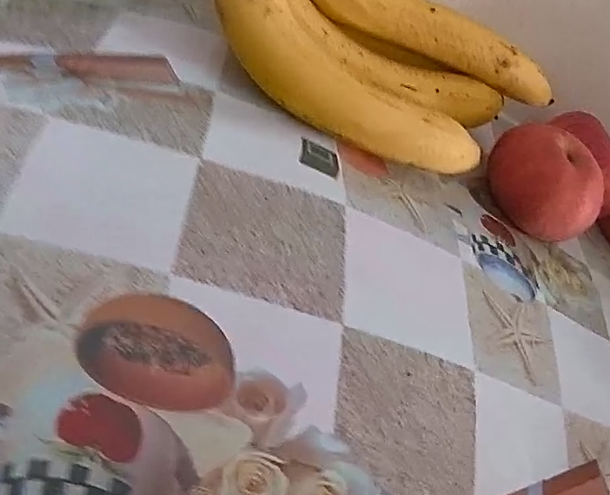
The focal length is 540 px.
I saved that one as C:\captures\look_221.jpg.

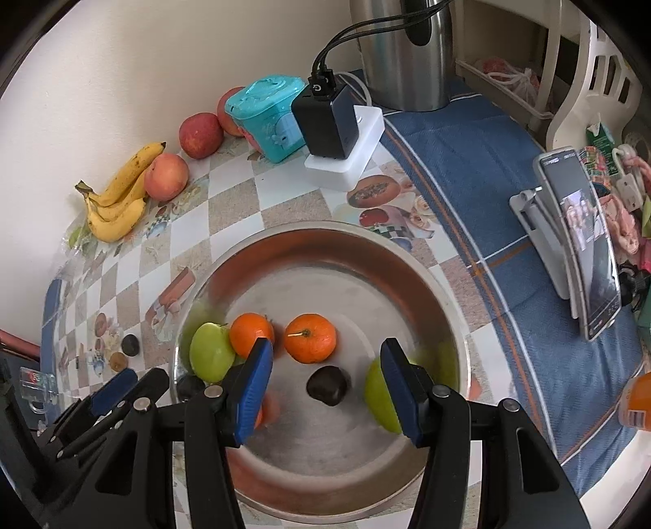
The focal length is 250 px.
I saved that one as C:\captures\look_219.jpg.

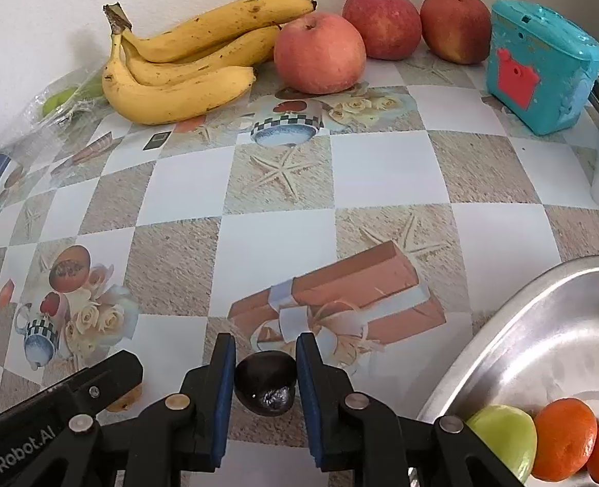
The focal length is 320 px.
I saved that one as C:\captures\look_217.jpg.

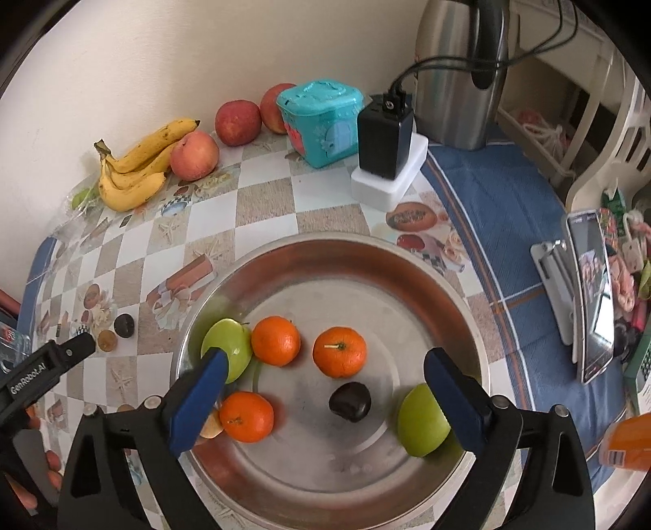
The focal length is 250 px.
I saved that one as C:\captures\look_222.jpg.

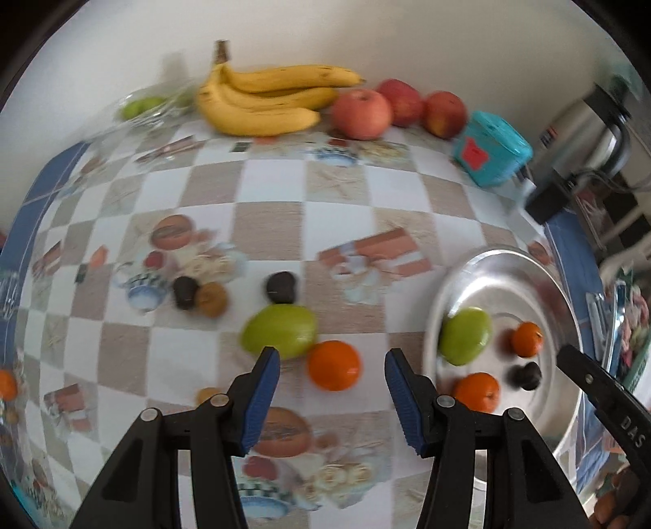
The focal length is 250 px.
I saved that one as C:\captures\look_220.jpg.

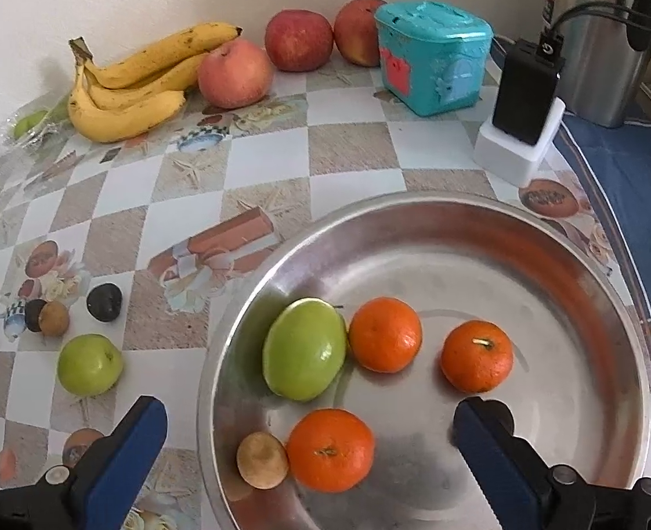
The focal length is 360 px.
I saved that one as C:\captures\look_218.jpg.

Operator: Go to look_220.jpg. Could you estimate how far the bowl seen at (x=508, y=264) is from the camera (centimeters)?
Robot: 20.8
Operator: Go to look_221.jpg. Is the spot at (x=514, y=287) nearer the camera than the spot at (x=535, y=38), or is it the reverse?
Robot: spot at (x=514, y=287)
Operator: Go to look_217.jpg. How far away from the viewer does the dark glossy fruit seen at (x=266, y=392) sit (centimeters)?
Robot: 10.2
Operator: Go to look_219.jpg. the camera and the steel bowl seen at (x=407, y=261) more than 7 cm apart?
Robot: Yes.
